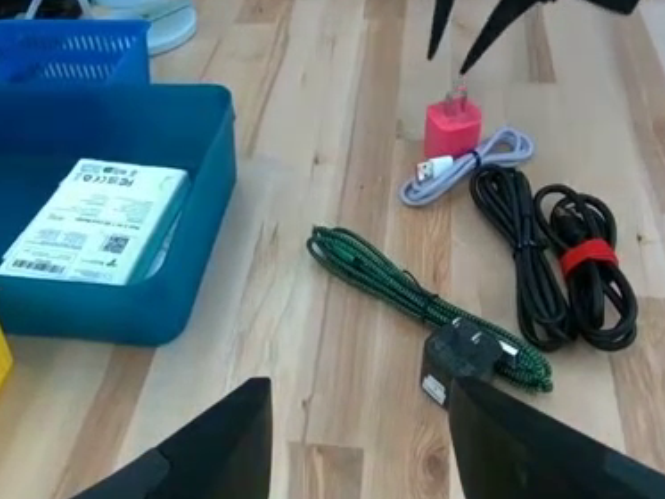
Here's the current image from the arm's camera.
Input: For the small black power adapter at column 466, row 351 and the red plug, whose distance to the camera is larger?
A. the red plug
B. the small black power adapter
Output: A. the red plug
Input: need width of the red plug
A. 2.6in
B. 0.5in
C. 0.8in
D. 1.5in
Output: D. 1.5in
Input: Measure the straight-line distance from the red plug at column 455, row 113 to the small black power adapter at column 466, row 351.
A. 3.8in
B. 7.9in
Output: B. 7.9in
